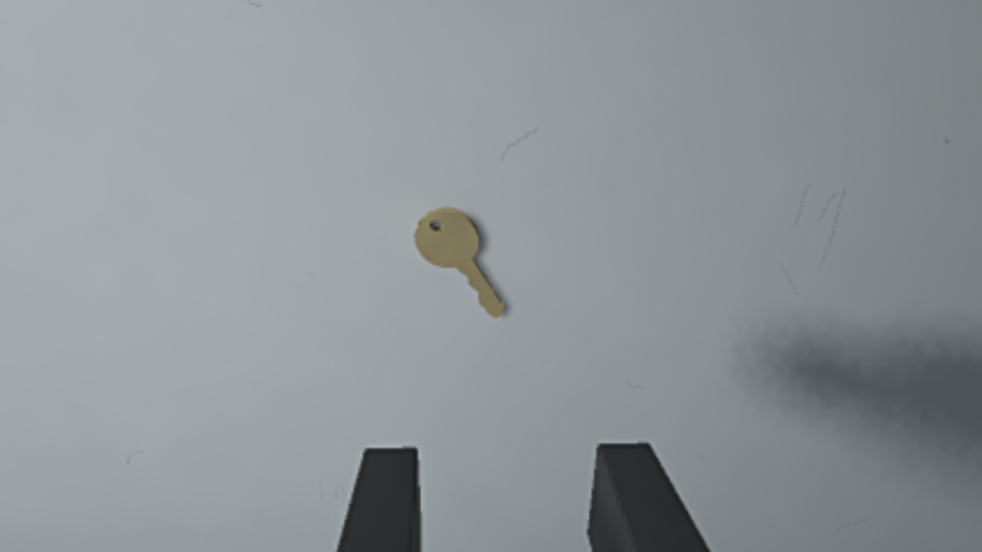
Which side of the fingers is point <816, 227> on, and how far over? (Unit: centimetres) 9.9 cm right.
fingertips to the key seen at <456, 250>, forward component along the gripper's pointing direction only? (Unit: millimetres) 98 mm.
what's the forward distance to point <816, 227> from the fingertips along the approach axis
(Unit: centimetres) 8.7 cm.
